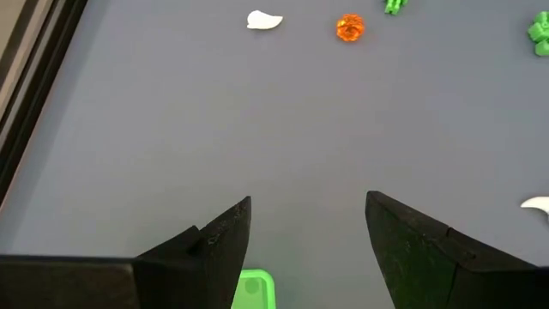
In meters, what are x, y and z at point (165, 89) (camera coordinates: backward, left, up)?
(-0.260, 0.104, 0.064)

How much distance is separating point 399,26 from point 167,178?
24.7 centimetres

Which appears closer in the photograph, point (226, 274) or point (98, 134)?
point (226, 274)

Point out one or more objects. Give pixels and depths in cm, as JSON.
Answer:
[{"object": "grey table", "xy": [256, 129], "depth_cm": 24.4}]

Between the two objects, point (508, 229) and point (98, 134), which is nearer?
point (508, 229)

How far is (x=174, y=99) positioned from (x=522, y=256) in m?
0.311

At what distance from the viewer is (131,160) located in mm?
252

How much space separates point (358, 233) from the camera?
0.726ft

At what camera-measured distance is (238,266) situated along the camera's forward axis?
86mm

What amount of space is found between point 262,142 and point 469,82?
0.598ft

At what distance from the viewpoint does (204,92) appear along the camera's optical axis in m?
0.255

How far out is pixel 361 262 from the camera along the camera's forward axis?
218 millimetres

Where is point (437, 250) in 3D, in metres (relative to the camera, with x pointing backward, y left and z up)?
(-0.063, -0.037, -0.021)

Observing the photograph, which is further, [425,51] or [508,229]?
[425,51]

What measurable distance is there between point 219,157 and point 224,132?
2.3 centimetres

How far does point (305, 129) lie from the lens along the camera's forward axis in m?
0.240

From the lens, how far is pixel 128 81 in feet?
0.873

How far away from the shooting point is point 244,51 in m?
0.258
